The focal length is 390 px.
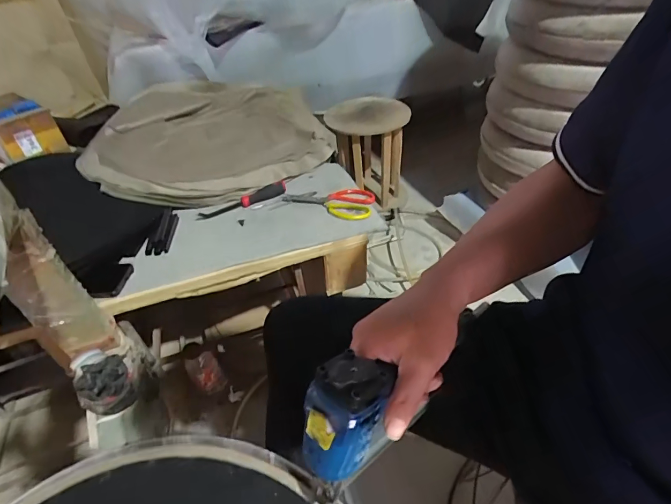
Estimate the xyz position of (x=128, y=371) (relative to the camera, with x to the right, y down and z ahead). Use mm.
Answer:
(-324, 187, 613)

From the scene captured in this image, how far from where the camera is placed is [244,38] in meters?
1.203

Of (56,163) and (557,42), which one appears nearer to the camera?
(557,42)

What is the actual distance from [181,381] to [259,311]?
10.79 inches

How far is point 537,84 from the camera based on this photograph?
0.992 meters

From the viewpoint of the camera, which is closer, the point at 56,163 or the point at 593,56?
the point at 593,56

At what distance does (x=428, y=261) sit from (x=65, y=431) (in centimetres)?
119.0

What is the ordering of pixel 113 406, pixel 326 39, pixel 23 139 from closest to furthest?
pixel 113 406
pixel 23 139
pixel 326 39

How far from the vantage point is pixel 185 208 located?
0.855 metres

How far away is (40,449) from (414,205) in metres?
1.462

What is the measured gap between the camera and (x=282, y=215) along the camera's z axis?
815mm

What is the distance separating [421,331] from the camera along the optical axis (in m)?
0.325

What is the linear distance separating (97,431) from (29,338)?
19.5 cm

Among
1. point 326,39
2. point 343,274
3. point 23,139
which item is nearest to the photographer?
point 343,274

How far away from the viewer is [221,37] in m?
1.305

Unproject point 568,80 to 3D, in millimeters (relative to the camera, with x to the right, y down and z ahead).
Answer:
(546, -402, 920)

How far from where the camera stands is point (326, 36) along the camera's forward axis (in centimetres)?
120.9

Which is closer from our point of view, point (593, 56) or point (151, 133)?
point (593, 56)

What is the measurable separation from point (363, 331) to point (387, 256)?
1.041m

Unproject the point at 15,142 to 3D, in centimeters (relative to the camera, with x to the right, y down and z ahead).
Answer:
(-82.7, -28.2, 101.5)

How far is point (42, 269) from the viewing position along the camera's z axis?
49.2 cm

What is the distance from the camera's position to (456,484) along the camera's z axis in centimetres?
82.3

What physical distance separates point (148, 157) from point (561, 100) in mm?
1112
